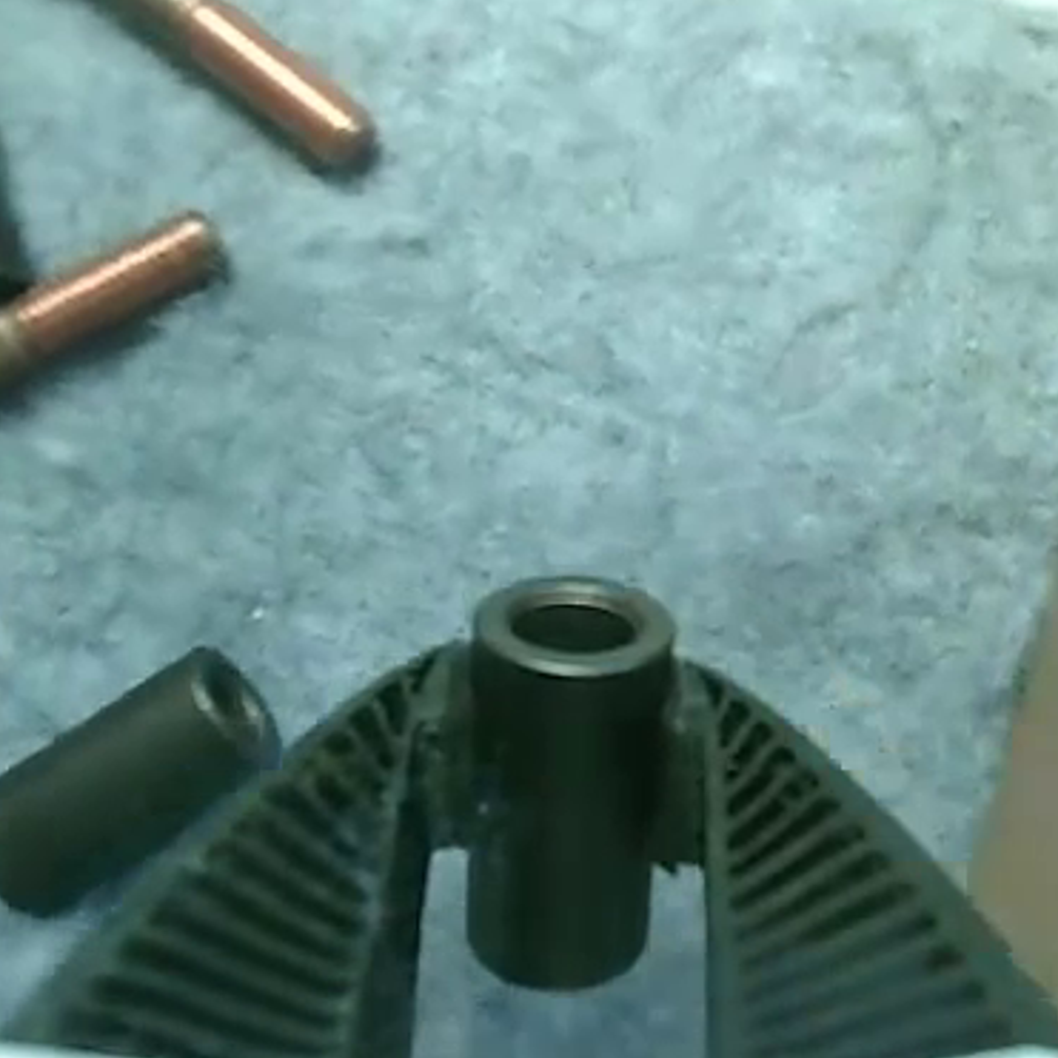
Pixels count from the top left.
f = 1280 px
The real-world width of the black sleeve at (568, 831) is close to 1.8 cm.
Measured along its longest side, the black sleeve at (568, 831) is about 3.9 cm.
